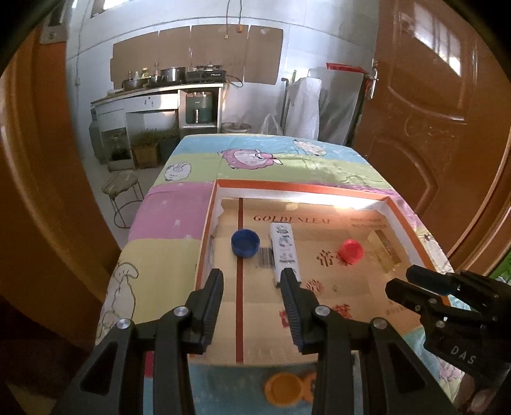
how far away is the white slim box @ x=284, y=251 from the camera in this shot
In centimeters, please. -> about 20.2 cm
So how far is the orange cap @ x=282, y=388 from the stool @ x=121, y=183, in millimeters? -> about 1216 mm
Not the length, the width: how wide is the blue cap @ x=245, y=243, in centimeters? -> about 3.1 cm
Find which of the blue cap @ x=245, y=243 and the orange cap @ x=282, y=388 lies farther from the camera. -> the blue cap
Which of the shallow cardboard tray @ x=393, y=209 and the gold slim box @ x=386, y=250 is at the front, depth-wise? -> the gold slim box
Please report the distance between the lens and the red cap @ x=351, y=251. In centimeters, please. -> about 21.0 cm
